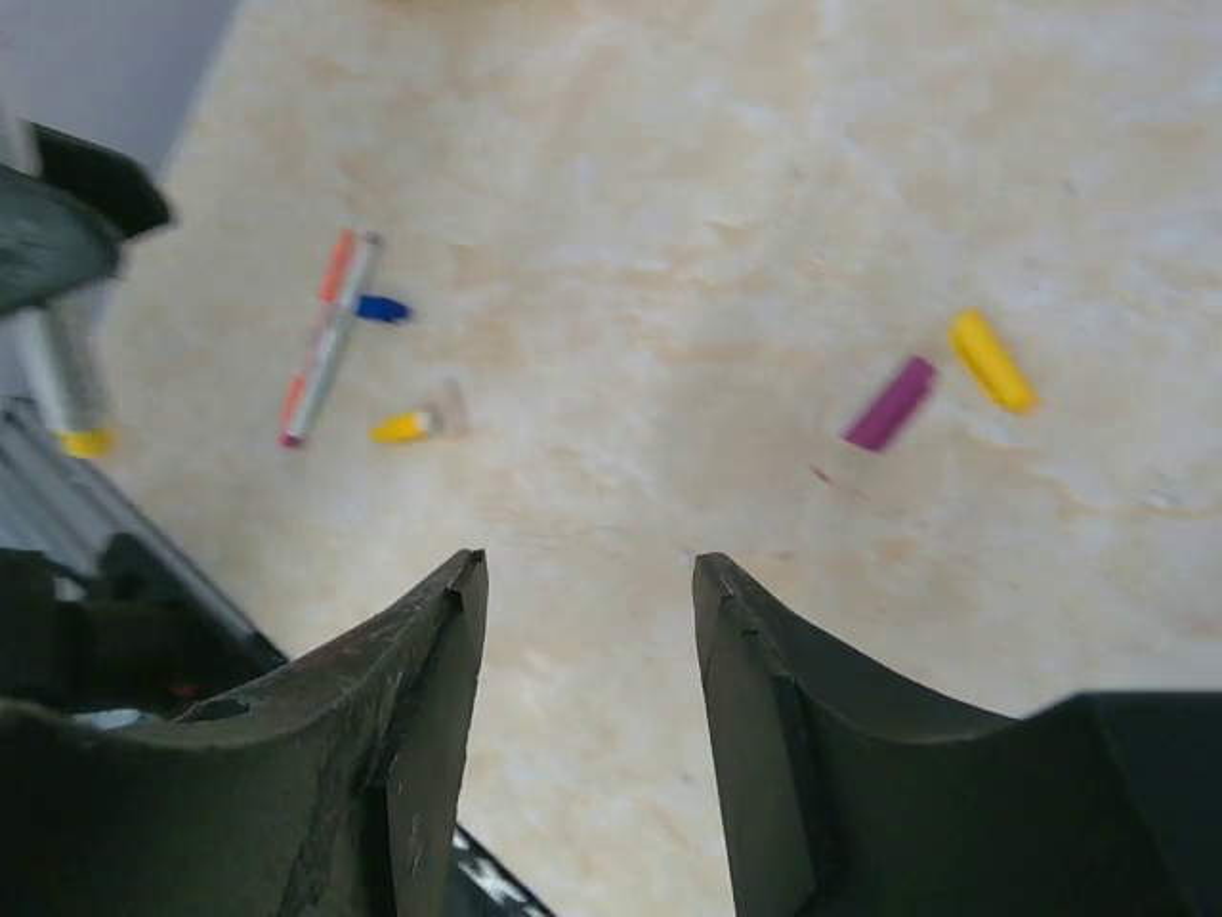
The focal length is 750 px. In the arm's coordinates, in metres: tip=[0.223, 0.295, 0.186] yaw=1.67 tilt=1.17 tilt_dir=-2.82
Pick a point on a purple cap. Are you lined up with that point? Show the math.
Purple cap: pixel (902, 396)
Spot straight below the gripper: (793, 606)
Gap right in the picture ≈ 0.049 m
Gap up in the picture ≈ 0.078 m
Picture right, in the arm's axes = (cos(yaw), sin(yaw)) = (cos(1.67), sin(1.67)) = (-0.099, 0.995)
Picture up, in the arm's axes = (-sin(yaw), cos(yaw)) = (-0.995, -0.099)
Move = gap right × picture right + gap up × picture up = 0.049 × (-0.099, 0.995) + 0.078 × (-0.995, -0.099) = (-0.082, 0.041) m
Target = tip + move = (0.223, 0.295) + (-0.082, 0.041) = (0.141, 0.336) m
Distance to move = √((-0.082)² + 0.041²) = 0.092 m
Lined up (within 0.02 m)? 0.092 ≥ 0.02, so no
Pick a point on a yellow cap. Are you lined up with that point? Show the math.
Yellow cap: pixel (79, 444)
Spot straight below the gripper: (793, 606)
Gap right in the picture ≈ -0.097 m
Gap up in the picture ≈ 0.025 m
Picture right, in the arm's axes = (cos(yaw), sin(yaw)) = (cos(1.67), sin(1.67)) = (-0.099, 0.995)
Picture up, in the arm's axes = (-sin(yaw), cos(yaw)) = (-0.995, -0.099)
Move = gap right × picture right + gap up × picture up = -0.097 × (-0.099, 0.995) + 0.025 × (-0.995, -0.099) = (-0.015, -0.099) m
Target = tip + move = (0.223, 0.295) + (-0.015, -0.099) = (0.208, 0.196) m
Distance to move = √((-0.015)² + (-0.099)²) = 0.100 m
Lined up (within 0.02 m)? 0.100 ≥ 0.02, so no
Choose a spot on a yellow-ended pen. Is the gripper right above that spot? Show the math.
Yellow-ended pen: pixel (974, 339)
Spot straight below the gripper: (793, 606)
Gap right in the picture ≈ 0.076 m
Gap up in the picture ≈ 0.095 m
Picture right, in the arm's axes = (cos(yaw), sin(yaw)) = (cos(1.67), sin(1.67)) = (-0.099, 0.995)
Picture up, in the arm's axes = (-sin(yaw), cos(yaw)) = (-0.995, -0.099)
Move = gap right × picture right + gap up × picture up = 0.076 × (-0.099, 0.995) + 0.095 × (-0.995, -0.099) = (-0.102, 0.066) m
Target = tip + move = (0.223, 0.295) + (-0.102, 0.066) = (0.121, 0.361) m
Distance to move = √((-0.102)² + 0.066²) = 0.121 m
Lined up (within 0.02 m)? 0.121 ≥ 0.02, so no
